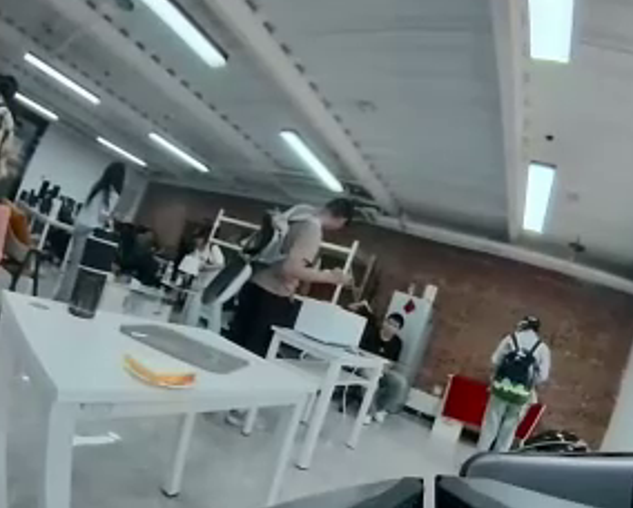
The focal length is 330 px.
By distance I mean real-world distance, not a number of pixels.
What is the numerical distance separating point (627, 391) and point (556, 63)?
356.6cm

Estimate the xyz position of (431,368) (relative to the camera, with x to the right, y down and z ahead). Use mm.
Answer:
(1476, 1529, 4132)

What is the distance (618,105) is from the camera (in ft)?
5.171

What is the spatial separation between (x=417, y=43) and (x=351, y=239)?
3475 millimetres

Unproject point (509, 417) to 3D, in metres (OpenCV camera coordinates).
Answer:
(1.701, 1.502, 2.494)

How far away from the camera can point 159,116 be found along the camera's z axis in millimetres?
5382

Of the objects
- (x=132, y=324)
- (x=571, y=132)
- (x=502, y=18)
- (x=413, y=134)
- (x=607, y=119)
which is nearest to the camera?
(x=132, y=324)

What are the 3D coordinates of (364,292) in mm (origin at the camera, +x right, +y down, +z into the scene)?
(680, 563, 4909)

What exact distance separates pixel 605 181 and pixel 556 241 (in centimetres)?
161.6

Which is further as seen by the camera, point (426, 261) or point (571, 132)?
point (426, 261)

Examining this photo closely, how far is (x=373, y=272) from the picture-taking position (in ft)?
16.463

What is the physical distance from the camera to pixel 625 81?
140.9cm

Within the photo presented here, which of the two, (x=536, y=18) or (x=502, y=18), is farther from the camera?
(x=502, y=18)

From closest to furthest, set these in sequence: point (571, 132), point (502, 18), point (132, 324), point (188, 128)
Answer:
point (132, 324) → point (502, 18) → point (571, 132) → point (188, 128)

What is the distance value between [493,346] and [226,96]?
180.90 inches

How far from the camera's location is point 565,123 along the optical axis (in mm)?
2007

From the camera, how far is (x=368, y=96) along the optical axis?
3038mm

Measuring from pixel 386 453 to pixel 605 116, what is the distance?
10.280 ft

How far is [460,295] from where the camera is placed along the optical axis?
4.257 m

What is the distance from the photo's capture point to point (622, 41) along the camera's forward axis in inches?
48.22

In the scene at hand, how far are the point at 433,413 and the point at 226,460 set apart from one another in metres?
3.057

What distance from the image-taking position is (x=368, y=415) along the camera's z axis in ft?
10.981

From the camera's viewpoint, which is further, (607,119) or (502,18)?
(607,119)
